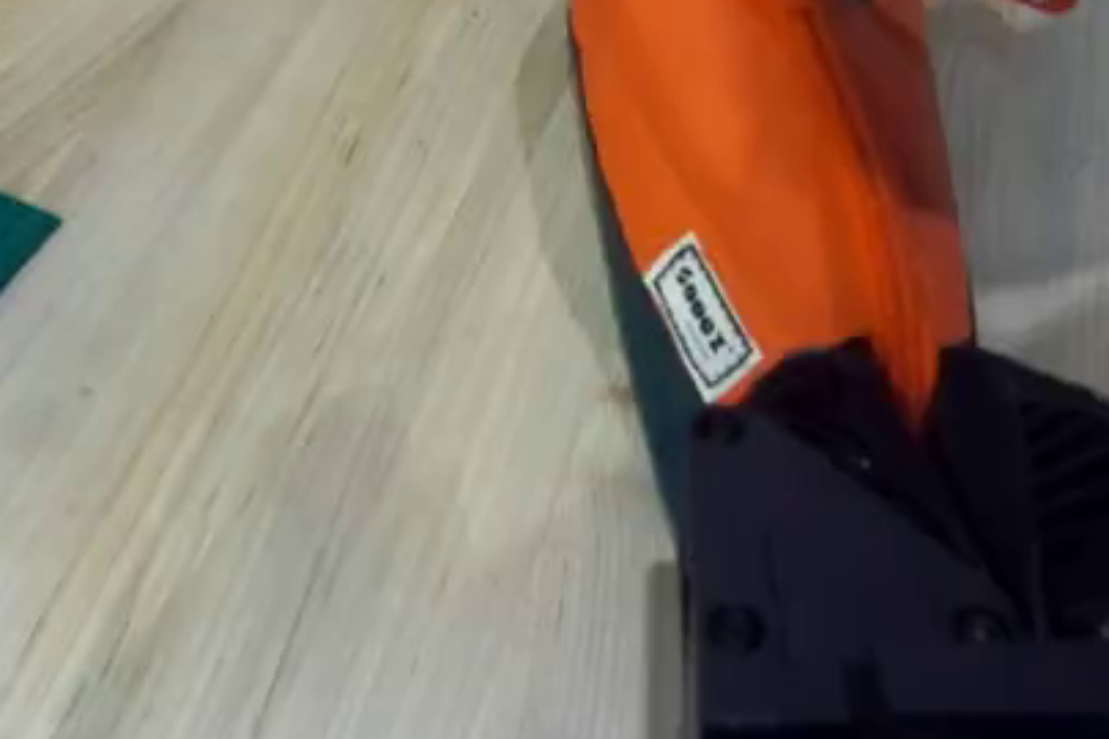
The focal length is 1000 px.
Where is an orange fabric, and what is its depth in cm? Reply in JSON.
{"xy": [757, 75], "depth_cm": 22.2}
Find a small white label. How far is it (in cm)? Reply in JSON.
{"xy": [718, 351], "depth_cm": 23.0}
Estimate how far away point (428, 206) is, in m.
0.30
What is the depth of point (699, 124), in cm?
22.8
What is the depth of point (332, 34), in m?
0.34
